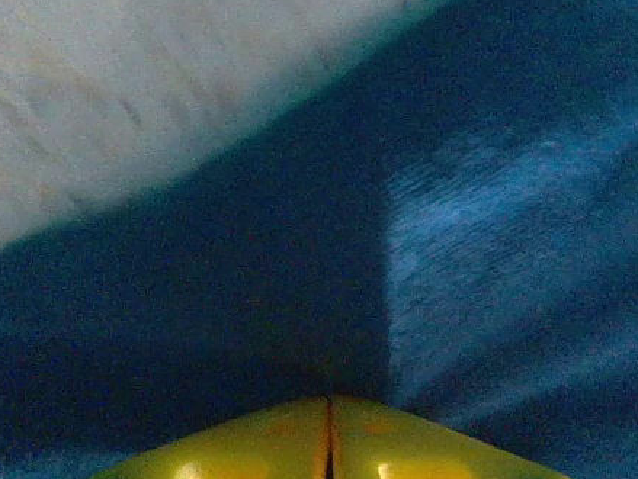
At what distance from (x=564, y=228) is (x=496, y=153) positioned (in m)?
0.019

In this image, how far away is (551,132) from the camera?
0.247 feet

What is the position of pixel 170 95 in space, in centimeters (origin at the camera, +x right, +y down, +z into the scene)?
(-1.7, -1.7, 6.4)

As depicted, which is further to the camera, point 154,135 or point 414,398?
point 414,398

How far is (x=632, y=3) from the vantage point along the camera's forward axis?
2.63 inches

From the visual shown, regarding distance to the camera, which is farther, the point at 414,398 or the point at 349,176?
the point at 414,398

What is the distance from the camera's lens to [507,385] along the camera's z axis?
0.321ft

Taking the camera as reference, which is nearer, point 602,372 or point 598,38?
point 598,38

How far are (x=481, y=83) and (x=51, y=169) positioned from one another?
5.3 centimetres

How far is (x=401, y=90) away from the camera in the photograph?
2.68 inches

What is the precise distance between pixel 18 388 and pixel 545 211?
8.0 centimetres

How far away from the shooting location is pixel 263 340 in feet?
0.274

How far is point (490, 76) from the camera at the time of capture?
0.227ft

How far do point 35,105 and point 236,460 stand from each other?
4.9cm

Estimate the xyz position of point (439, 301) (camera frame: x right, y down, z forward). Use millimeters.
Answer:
(18, 9, 86)

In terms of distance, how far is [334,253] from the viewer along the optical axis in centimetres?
7.8

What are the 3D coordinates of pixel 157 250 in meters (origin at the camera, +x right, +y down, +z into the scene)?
(-0.021, 0.001, 0.074)

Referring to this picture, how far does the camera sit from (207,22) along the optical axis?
0.061 meters

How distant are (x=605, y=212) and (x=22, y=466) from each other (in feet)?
0.316

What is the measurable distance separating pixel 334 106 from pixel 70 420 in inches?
2.38

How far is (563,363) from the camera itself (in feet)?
0.320
